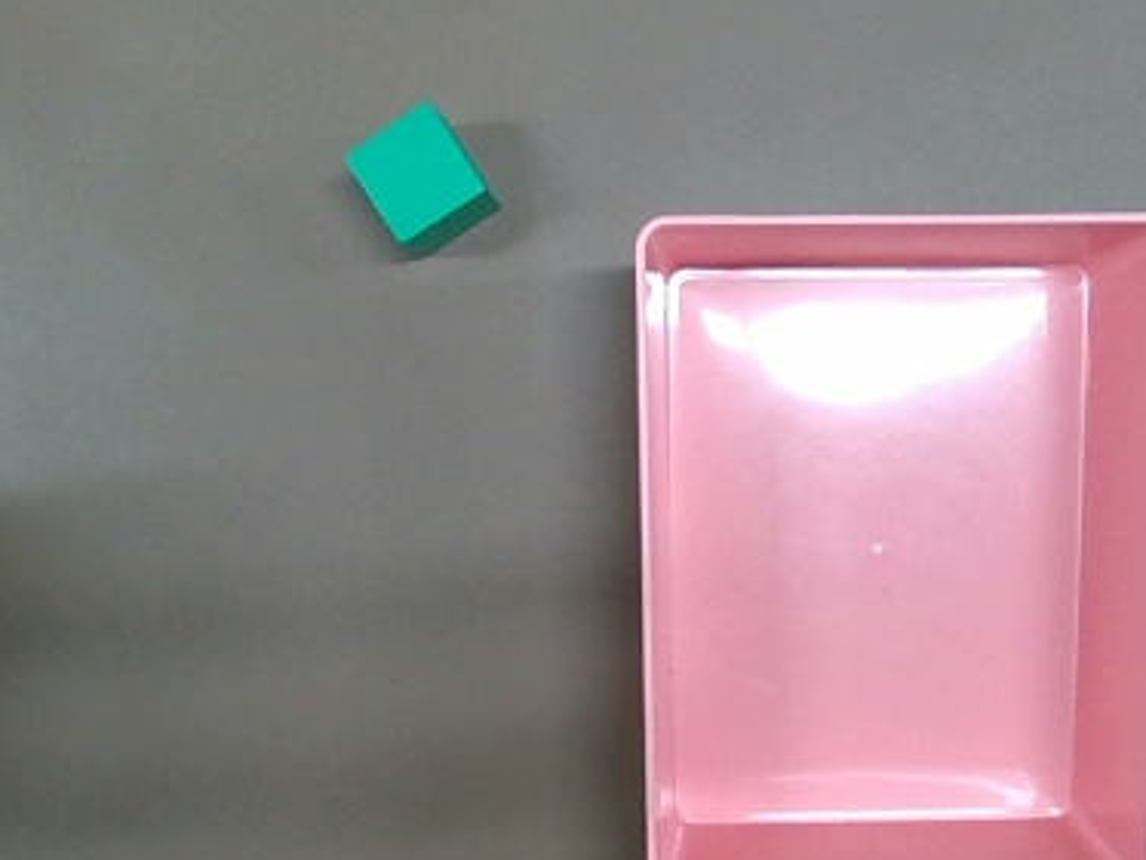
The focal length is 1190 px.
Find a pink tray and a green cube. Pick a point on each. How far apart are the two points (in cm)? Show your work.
Pink tray: at (910, 413), depth: about 62.3 cm
Green cube: at (419, 173), depth: about 55.4 cm
Gap across the image: about 26.1 cm
Depth gap = 62.3 - 55.4 = 6.9 cm
Straight-line distance = sqrt(gap across the image^2 + depth gap^2) = sqrt(26.1^2 + 6.9^2) = 27.0 cm
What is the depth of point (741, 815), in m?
0.66
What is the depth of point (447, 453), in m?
0.62
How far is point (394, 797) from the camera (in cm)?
65.4
